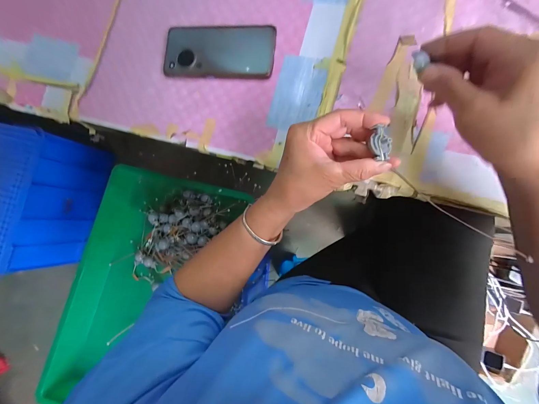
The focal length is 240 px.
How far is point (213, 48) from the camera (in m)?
0.350
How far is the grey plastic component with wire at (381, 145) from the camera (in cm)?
23.9
